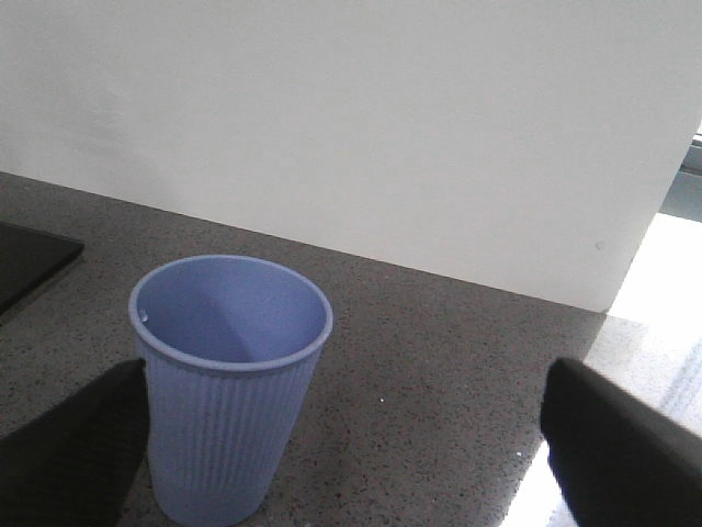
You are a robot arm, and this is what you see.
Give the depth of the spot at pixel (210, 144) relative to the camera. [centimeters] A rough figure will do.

51 cm

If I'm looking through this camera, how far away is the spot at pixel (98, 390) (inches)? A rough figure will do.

4 in

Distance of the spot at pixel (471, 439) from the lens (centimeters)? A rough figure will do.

34 cm

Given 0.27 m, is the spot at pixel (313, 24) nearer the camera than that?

no

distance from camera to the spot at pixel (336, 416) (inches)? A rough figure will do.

13 in

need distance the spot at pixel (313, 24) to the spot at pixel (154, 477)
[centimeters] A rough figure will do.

36 cm

